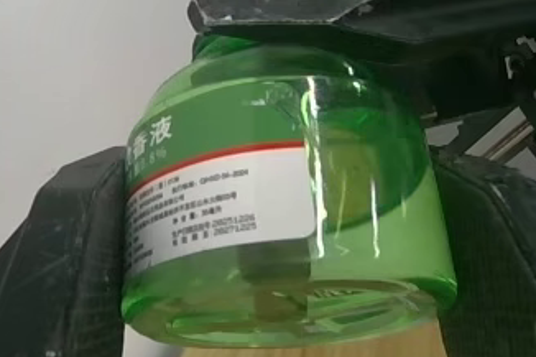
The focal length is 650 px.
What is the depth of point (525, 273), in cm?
6.6
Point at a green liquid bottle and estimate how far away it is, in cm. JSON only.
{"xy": [280, 194], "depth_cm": 7.3}
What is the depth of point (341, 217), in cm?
7.3
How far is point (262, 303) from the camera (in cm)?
7.6
